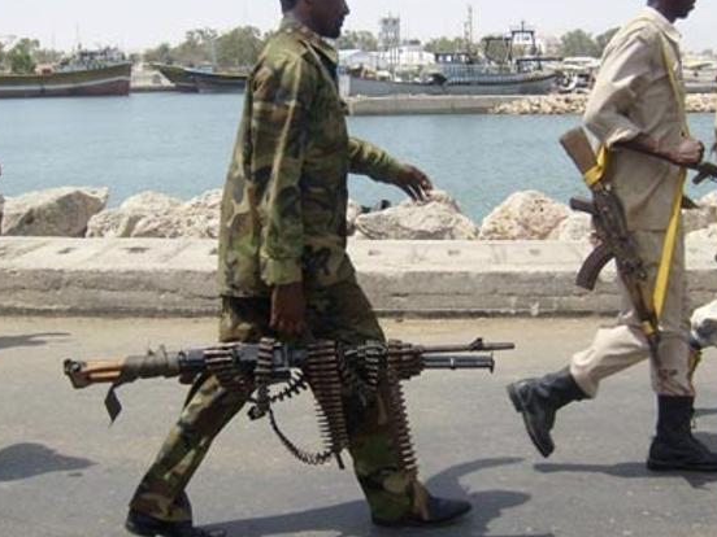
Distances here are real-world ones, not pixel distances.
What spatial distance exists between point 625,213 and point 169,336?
3.34 meters

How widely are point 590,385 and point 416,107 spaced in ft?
210

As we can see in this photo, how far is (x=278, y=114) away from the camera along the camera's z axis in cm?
405

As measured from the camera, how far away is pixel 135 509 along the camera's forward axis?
4.33 metres

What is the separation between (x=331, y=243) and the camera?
4246 millimetres

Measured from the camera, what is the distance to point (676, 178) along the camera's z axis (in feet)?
16.5

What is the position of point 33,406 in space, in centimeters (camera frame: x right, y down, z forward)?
(-149, 63, 621)

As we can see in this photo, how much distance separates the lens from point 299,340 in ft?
14.0

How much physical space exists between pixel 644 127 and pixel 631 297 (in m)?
0.63

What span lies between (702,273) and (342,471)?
129 inches

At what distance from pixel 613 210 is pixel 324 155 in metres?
1.33

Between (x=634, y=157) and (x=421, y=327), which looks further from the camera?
(x=421, y=327)

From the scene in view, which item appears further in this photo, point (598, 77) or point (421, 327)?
point (421, 327)

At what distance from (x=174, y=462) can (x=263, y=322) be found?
52 centimetres

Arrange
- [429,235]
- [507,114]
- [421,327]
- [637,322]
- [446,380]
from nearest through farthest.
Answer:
[637,322] < [446,380] < [421,327] < [429,235] < [507,114]

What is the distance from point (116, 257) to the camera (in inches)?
330

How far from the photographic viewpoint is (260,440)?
5564mm

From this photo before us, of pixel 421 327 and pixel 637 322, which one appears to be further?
pixel 421 327

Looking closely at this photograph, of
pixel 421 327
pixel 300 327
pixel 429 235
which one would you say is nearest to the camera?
pixel 300 327

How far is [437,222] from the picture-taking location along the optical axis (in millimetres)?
10774

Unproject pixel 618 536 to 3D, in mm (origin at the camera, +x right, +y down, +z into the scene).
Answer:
(848, 874, 4413)

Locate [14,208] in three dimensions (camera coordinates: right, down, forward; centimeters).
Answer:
(-326, -57, 1288)

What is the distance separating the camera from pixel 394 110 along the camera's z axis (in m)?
68.3
